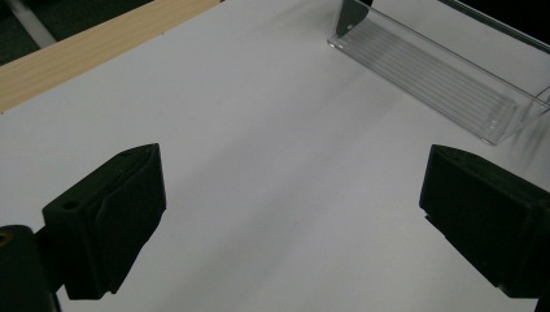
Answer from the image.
* **the tray at (441, 78) depth from viewpoint:** 0.38 m
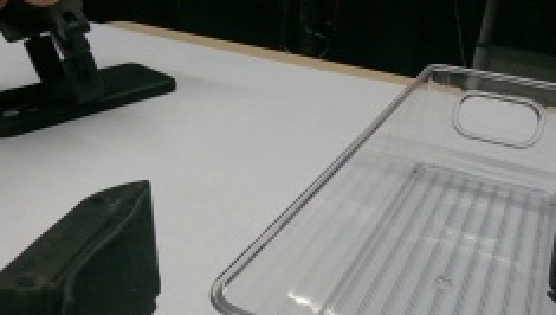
* **the spot at pixel (29, 235) depth from viewpoint:** 0.29 m
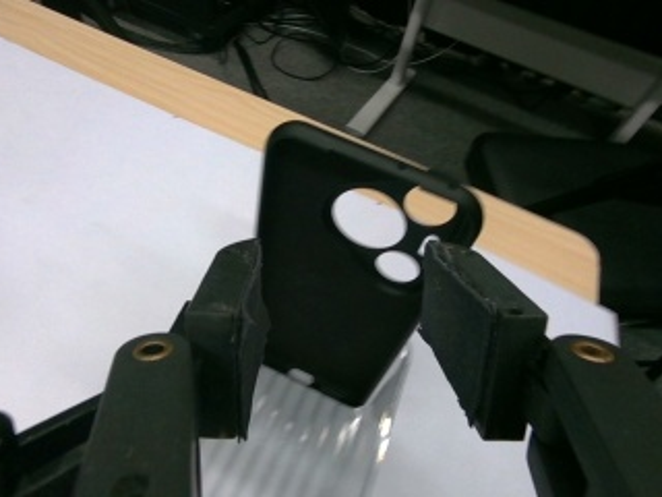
* **the phone case at (334, 288) depth from viewpoint:** 0.20 m
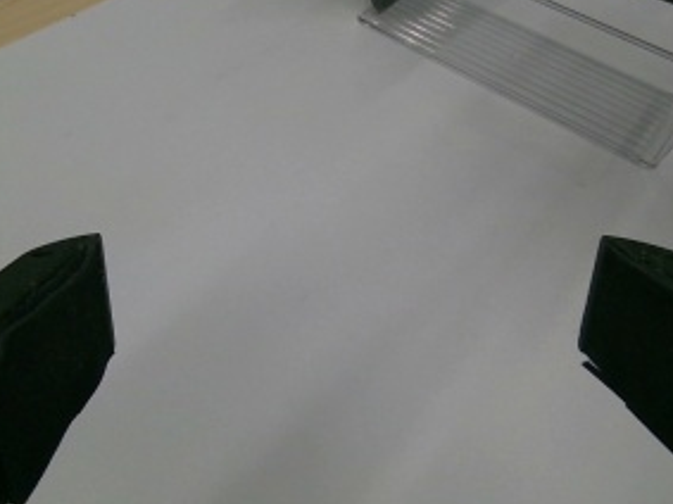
* **the spot at pixel (139, 103) depth from viewpoint:** 0.34 m
